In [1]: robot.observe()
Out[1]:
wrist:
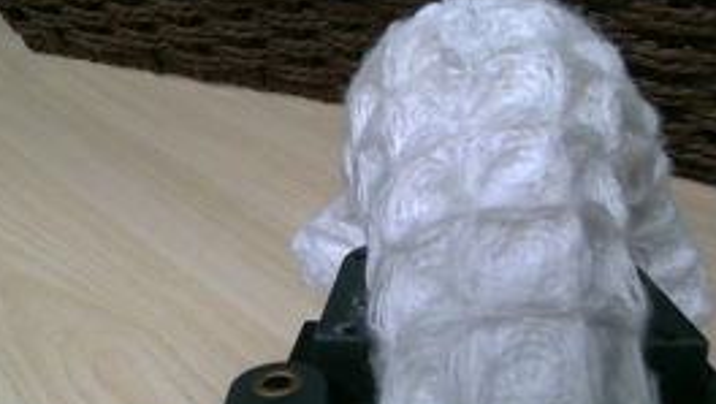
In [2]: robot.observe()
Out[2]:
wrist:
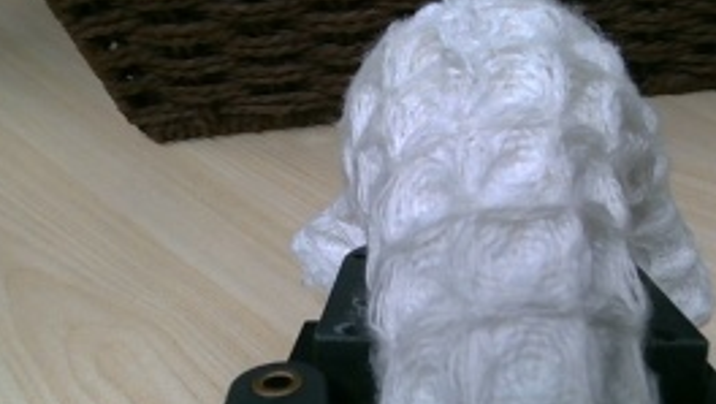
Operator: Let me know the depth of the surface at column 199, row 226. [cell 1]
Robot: Approx. 208mm.
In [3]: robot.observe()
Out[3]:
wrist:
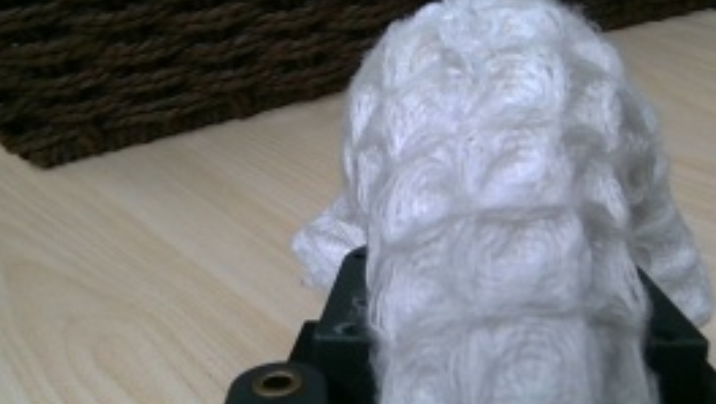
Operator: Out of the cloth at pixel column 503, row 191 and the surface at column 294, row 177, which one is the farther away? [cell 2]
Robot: The surface at column 294, row 177.
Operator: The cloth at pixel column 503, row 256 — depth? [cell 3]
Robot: Approx. 64mm.
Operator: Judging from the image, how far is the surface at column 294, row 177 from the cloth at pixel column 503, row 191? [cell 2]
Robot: Approx. 150mm.
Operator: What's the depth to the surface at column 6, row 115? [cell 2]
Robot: Approx. 270mm.
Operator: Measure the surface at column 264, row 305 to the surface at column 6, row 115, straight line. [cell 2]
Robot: Approx. 166mm.
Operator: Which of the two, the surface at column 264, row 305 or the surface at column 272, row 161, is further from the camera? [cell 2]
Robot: The surface at column 272, row 161.
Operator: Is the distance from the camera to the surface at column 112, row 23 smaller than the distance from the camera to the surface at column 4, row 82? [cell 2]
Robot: Yes.
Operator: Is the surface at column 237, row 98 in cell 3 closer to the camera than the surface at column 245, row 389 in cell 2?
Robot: No.
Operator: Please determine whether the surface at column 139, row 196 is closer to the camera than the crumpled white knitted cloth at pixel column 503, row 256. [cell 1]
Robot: No.
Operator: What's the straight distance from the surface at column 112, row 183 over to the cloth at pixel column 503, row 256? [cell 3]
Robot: Approx. 193mm.
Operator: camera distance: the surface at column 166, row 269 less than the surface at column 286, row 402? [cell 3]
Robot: No.
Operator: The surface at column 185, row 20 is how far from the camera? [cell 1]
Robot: Approx. 245mm.
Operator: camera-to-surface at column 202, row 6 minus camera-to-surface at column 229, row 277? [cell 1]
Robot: Approx. 45mm.
